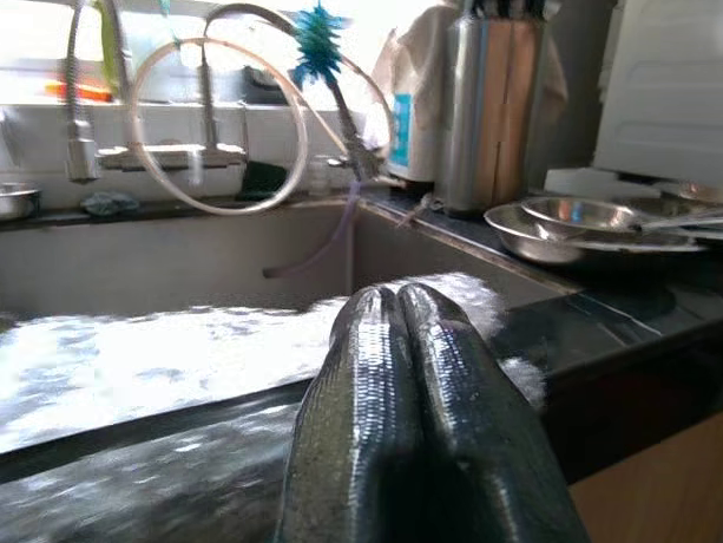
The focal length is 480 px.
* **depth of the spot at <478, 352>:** 6.9 cm
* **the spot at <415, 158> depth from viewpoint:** 69.3 cm
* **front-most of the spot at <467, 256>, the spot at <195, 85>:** the spot at <467, 256>
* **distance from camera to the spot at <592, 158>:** 90.3 cm
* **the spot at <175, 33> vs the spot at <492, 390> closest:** the spot at <492, 390>
